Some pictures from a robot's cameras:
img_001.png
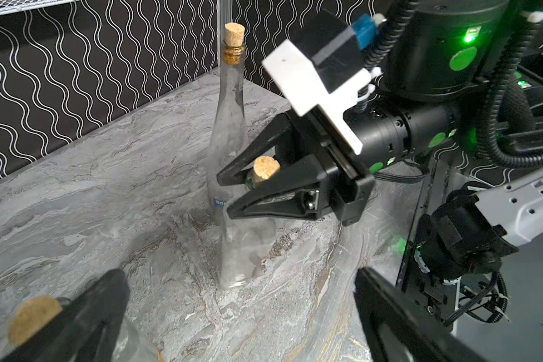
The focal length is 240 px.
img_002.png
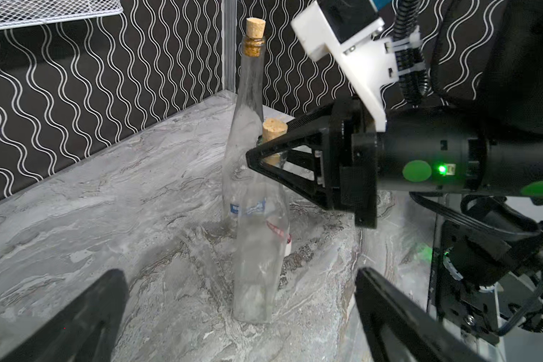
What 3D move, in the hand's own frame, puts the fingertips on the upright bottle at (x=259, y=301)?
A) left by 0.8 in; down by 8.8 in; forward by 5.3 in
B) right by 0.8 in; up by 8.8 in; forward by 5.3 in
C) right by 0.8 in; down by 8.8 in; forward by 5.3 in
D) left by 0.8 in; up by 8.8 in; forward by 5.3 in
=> C)
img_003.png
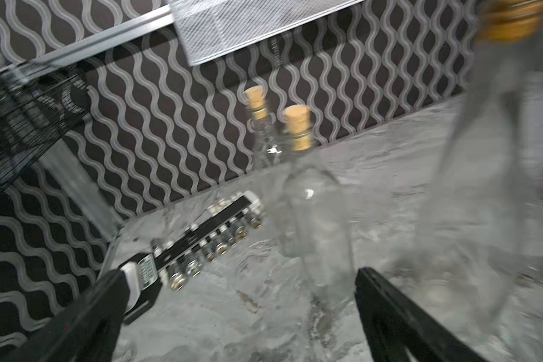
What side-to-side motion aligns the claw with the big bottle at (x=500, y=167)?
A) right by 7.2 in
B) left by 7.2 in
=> A)
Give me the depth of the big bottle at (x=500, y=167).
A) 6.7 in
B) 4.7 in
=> A)
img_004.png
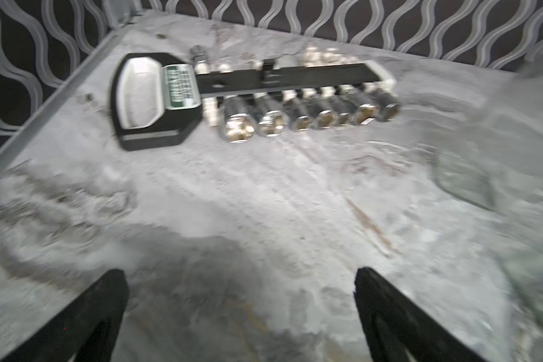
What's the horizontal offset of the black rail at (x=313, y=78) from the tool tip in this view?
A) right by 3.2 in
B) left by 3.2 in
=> A)
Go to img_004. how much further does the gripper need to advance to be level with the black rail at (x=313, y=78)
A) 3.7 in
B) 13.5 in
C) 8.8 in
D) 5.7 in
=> C)
